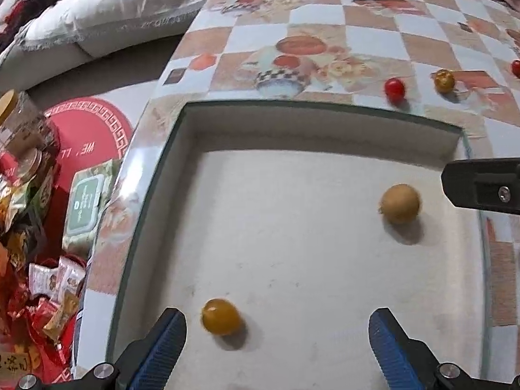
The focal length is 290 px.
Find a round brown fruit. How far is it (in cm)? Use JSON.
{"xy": [400, 204], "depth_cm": 16.3}
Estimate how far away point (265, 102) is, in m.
0.190
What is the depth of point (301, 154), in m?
0.208
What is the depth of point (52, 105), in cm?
112.3
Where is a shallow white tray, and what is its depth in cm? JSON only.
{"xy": [322, 113], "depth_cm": 19.1}
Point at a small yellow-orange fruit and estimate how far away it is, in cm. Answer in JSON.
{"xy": [221, 316], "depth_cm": 15.2}
